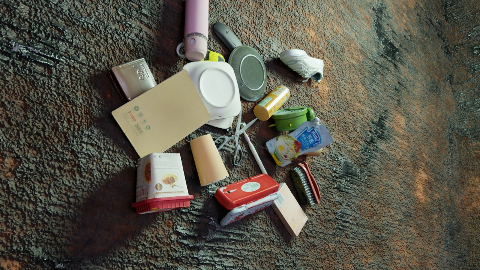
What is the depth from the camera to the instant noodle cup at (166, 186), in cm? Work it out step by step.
Edges: (135, 196), (193, 196)
True span parallel to the image plane ≈ 13.0 cm
Span in pixels = 193 - 135 = 58 px
Focal length ≈ 340 px
Depth = focal length * true span / span in pixels = 340 * 13.0 / 58 = 76.2 cm
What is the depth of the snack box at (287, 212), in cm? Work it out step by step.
Edges: (279, 183), (304, 224)
True span parallel to the image plane ≈ 15.2 cm
Span in pixels = sqrt((304 - 279)^2 + (224 - 183)^2) = 48 px
Depth = focal length * true span / span in pixels = 340 * 15.2 / 48 = 107.7 cm
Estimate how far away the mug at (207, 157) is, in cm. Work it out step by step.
Edges: (199, 136), (216, 182)
True span parallel to the image plane ≈ 12.6 cm
Span in pixels = sqrt((216 - 199)^2 + (182 - 136)^2) = 49 px
Depth = focal length * true span / span in pixels = 340 * 12.6 / 49 = 87.4 cm
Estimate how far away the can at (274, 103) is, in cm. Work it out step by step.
Edges: (257, 118), (287, 88)
True span parallel to the image plane ≈ 14.0 cm
Span in pixels = sqrt((287 - 257)^2 + (118 - 88)^2) = 42 px
Depth = focal length * true span / span in pixels = 340 * 14.0 / 42 = 113.3 cm
